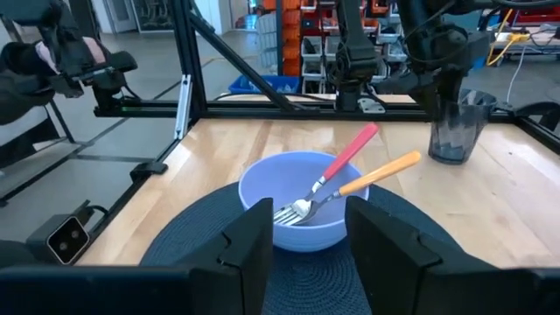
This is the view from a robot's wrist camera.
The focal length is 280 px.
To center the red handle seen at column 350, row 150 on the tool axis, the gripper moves 7.7cm to the right and 6.0cm down.
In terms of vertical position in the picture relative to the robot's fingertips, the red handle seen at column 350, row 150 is further up.
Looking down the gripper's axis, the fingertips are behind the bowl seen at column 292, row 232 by 13.8cm.
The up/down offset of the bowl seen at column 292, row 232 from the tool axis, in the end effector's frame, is 10.8cm down.
